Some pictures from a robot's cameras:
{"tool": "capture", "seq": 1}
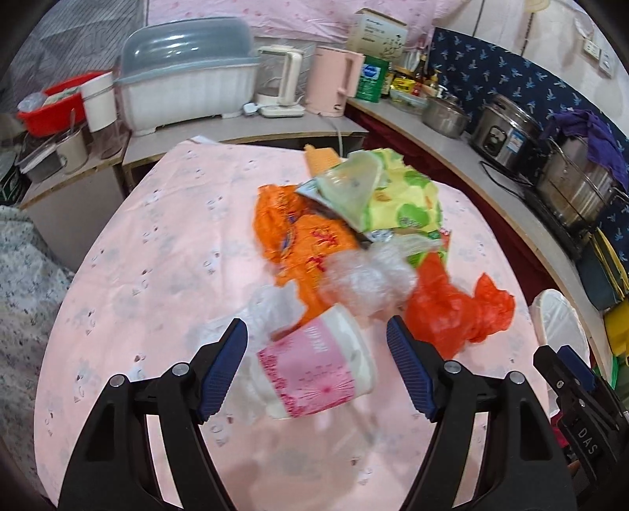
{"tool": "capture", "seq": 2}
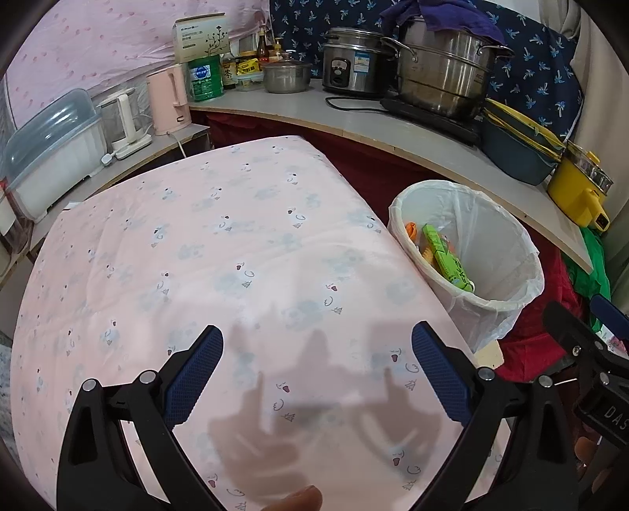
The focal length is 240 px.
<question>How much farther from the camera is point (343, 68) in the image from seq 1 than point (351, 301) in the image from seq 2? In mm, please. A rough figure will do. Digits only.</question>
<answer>353</answer>
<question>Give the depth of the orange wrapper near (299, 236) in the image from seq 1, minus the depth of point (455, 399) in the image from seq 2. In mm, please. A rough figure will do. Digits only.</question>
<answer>166</answer>
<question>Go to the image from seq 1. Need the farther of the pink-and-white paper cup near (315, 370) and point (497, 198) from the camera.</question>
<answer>point (497, 198)</answer>
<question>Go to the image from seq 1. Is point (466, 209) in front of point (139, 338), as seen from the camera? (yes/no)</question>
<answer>no</answer>
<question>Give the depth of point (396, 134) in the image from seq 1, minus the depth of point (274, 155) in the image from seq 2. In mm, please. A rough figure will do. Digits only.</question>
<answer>230</answer>
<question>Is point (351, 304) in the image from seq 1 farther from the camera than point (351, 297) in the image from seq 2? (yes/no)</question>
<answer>no</answer>
